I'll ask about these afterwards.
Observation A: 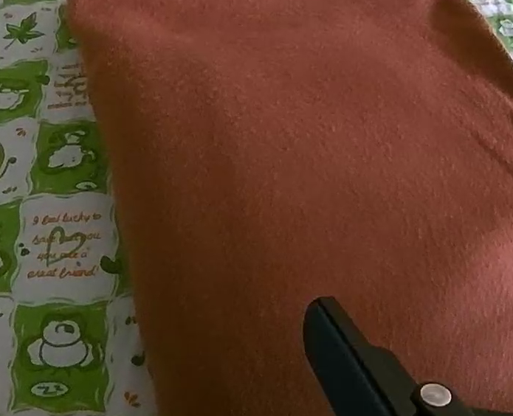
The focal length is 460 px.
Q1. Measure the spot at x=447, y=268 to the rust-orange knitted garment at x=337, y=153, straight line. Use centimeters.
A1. 6.2

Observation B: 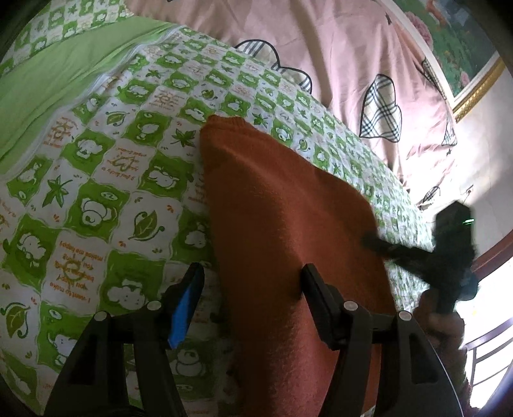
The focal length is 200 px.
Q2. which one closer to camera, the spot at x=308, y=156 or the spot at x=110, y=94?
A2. spot at x=110, y=94

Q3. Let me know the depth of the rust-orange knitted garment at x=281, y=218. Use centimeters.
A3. 13.3

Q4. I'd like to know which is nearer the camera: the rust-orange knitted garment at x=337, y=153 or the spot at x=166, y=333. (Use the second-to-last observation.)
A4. spot at x=166, y=333

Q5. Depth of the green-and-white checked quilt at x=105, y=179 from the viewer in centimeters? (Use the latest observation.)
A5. 12.0

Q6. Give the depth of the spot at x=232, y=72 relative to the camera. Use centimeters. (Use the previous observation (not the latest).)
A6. 18.7

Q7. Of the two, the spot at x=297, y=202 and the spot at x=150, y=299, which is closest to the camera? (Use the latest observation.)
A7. spot at x=150, y=299

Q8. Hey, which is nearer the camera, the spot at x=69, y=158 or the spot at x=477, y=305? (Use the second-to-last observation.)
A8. spot at x=477, y=305

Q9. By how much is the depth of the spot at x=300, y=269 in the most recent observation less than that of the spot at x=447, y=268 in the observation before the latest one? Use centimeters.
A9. 4.1

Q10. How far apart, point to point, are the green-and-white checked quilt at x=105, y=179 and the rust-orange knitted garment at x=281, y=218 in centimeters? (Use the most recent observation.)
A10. 13.6

